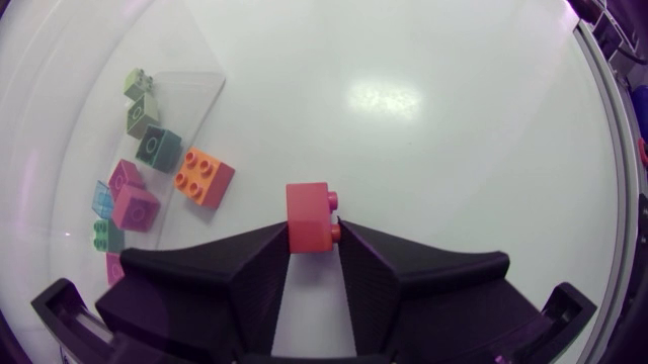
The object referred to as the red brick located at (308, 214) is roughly 3.0cm long.
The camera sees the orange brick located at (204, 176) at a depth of 13.6cm.
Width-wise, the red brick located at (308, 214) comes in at 1.9cm.
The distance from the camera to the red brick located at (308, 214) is 9.7cm.
